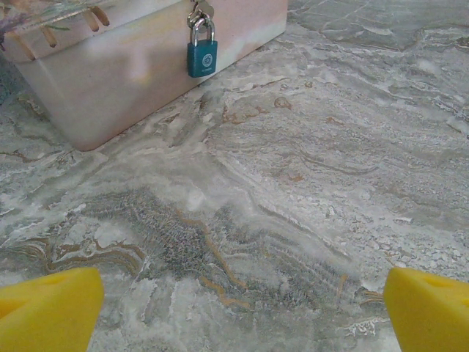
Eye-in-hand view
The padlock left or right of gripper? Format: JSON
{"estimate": "left"}

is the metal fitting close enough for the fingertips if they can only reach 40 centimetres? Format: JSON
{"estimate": true}

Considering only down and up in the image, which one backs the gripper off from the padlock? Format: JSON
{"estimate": "down"}

